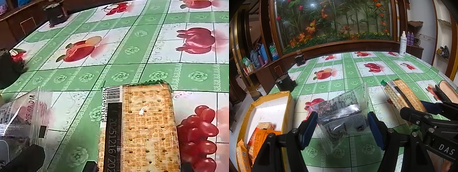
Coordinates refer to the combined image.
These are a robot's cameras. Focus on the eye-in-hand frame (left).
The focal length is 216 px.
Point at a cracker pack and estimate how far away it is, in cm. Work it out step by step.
Location: (140, 149)
Endpoints: (99, 156), (178, 151)
Span in pixels = √((178 − 99)² + (156 − 151)²) = 79 px
Physical span ≈ 4.5 cm
Distance from the camera = focal length × physical span / span in pixels = 216 × 4.5 / 79 = 12.3 cm
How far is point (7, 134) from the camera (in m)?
0.135
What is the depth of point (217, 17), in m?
0.370
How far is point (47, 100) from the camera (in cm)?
28.7
